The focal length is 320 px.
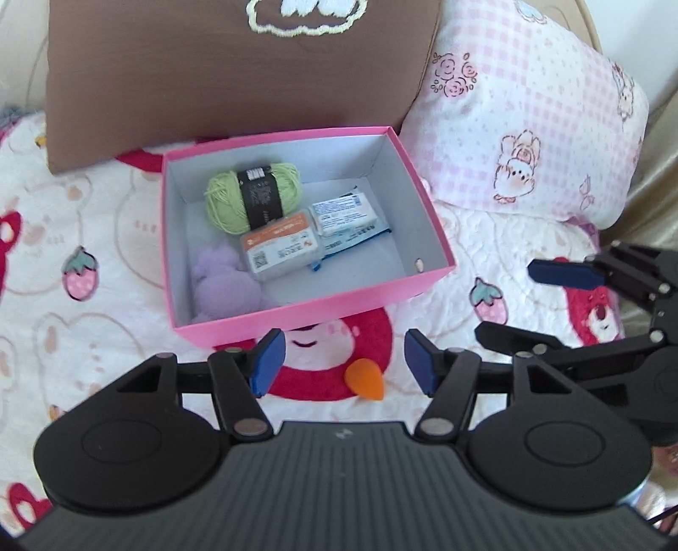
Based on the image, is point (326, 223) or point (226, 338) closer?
point (226, 338)

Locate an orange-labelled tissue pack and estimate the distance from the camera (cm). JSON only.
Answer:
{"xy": [280, 250], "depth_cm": 35.2}

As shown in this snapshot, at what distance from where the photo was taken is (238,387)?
0.250ft

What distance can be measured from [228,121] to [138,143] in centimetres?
15.1

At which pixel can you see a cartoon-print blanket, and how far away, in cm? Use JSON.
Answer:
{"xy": [85, 254], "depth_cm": 33.0}

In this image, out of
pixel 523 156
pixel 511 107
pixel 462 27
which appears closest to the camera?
pixel 462 27

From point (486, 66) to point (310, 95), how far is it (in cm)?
26.9

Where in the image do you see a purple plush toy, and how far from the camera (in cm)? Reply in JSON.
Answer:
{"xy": [223, 282], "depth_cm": 33.0}

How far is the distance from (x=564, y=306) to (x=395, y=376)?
347 mm

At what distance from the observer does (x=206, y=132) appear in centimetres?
41.5

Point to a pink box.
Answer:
[322,312]

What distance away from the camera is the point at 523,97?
0.397m

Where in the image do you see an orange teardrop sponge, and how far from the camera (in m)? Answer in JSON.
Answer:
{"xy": [367, 379], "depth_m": 0.333}

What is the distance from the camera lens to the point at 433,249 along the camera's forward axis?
35.4 centimetres

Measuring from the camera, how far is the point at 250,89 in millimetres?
372

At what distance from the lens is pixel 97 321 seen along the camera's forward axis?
11.88 inches

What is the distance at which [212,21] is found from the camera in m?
0.293

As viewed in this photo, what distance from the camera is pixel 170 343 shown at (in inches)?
12.56

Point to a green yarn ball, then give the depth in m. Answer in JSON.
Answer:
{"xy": [254, 201], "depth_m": 0.344}

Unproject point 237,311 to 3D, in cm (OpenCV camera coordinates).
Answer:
(-11.1, 5.3, 32.1)

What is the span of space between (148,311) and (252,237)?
16.0 cm

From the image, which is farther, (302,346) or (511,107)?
(511,107)

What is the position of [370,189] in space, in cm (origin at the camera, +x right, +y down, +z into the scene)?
(4.3, -10.9, 46.7)
